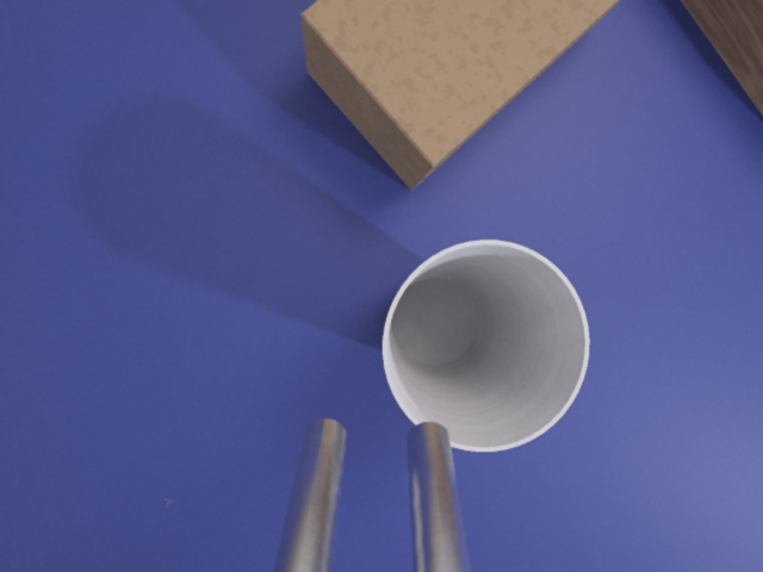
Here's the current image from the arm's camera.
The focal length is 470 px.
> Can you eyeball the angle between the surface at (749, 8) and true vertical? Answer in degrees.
0
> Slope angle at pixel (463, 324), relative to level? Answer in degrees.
0
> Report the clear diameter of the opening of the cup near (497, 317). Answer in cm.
6.0
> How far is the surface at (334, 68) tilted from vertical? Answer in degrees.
0
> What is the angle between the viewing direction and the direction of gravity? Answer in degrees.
6
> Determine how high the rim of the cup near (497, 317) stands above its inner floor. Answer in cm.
7.5
